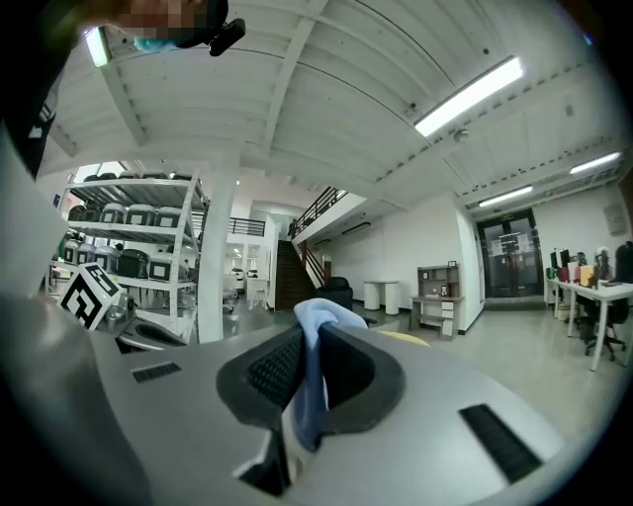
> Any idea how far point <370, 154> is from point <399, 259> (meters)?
2.48
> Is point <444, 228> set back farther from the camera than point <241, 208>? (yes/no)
No.
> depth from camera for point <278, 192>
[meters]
7.65
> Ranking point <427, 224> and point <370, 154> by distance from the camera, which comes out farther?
point <427, 224>
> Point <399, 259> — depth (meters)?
3.34
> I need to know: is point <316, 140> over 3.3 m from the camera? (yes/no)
No.
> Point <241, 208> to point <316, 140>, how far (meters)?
6.32
